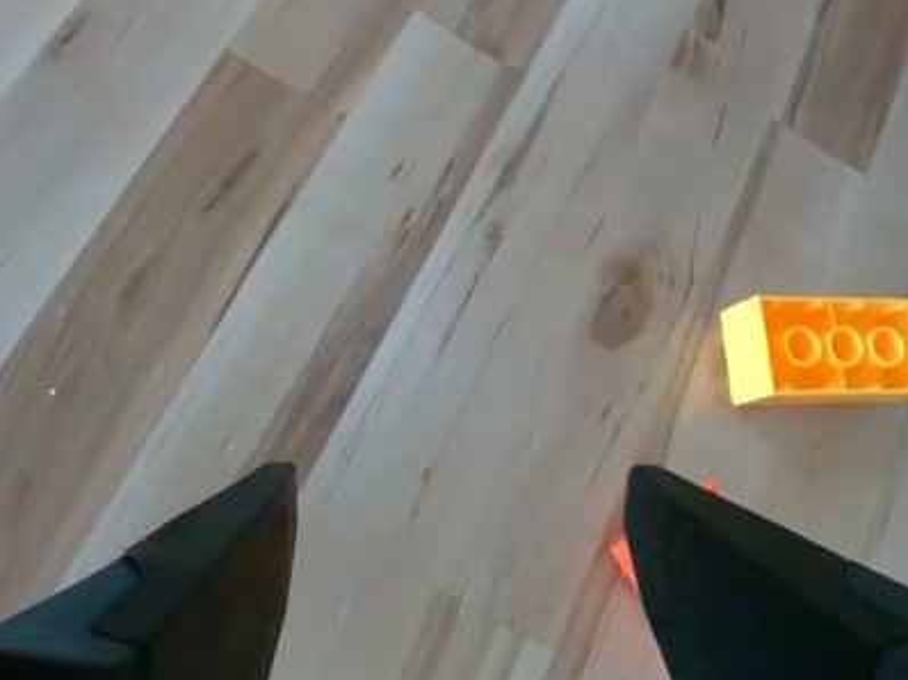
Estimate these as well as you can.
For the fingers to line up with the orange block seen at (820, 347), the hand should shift 0.12 m to the right.
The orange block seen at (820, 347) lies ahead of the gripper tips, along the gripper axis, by 0.12 m.
